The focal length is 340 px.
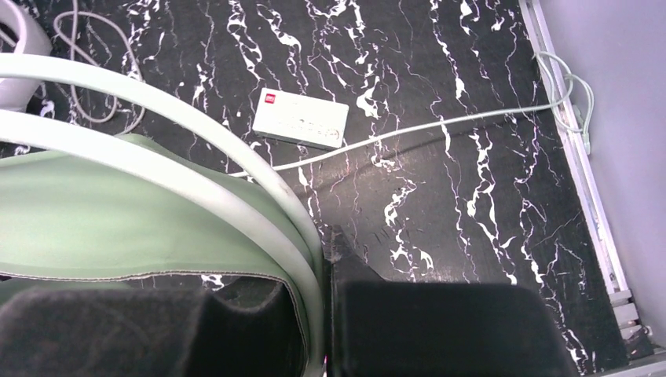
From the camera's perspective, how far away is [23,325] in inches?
1.24

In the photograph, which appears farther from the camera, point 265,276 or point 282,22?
point 282,22

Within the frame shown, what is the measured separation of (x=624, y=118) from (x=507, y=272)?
23.6cm

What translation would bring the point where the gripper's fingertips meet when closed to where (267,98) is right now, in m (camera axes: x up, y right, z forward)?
(0.134, -0.075, 0.277)

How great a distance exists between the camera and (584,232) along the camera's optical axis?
0.44m

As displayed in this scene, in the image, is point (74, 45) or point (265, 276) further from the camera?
point (74, 45)

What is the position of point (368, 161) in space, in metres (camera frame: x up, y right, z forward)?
(0.041, 0.047, 0.453)

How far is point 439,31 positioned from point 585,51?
0.19 metres

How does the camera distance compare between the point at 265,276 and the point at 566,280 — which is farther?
the point at 566,280

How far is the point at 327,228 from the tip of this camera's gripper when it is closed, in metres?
0.30

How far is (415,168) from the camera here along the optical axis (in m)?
0.45

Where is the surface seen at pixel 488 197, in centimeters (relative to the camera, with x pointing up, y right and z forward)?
(-0.7, 20.5, 44.7)

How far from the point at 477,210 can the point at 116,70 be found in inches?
20.70

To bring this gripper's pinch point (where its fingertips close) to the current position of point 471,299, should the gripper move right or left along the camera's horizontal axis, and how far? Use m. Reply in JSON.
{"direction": "right", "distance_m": 0.021}

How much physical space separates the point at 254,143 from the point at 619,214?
0.50m

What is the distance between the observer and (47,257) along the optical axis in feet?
0.28

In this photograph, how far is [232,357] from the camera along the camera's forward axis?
5.0 centimetres

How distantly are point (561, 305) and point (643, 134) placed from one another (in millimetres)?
228

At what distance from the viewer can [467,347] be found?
3.0 cm

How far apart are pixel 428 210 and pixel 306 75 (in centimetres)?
24.4

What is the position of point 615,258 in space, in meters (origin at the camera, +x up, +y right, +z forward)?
(-0.088, 0.372, 0.445)

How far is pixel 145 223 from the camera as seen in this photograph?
0.291 feet

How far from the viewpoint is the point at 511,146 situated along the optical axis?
45.0 centimetres

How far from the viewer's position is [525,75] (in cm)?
45.5

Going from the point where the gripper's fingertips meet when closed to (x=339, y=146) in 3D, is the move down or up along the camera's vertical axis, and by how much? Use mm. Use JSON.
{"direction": "up", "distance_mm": 74}
